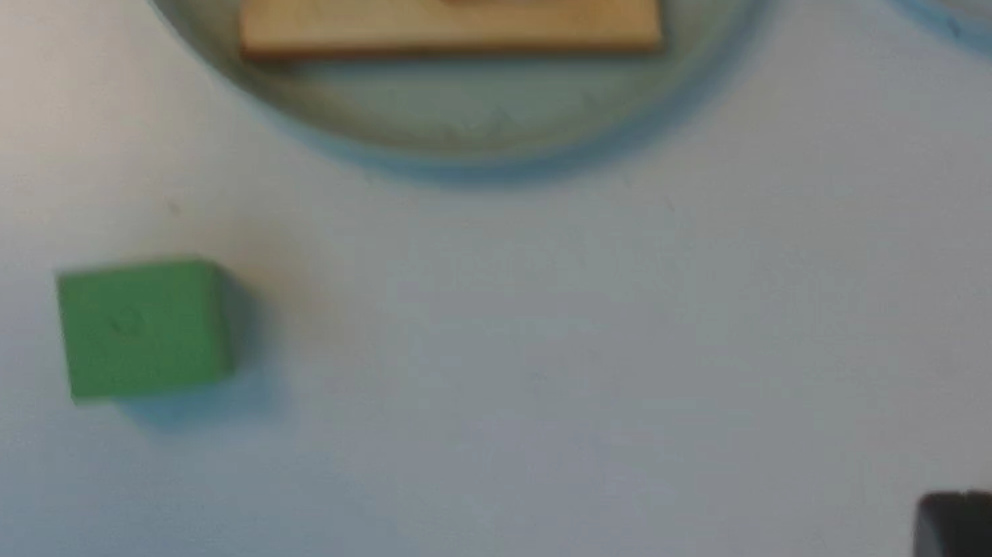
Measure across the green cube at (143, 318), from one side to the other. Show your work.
Physical size ≈ 3.3 cm
Edges: (137, 263), (153, 393)
Apparent size = √((153 - 137)² + (393 - 263)²) = 131 px
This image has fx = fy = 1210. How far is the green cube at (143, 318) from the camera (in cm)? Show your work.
Depth = focal length · physical size / apparent size = 1210 · 3.3 / 131 = 30.5 cm
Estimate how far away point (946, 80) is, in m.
0.38
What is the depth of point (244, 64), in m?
0.34
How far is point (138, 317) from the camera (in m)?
0.30
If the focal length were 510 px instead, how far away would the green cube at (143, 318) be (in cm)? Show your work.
Depth = focal length · physical size / apparent size = 510 · 3.3 / 131 = 12.8 cm
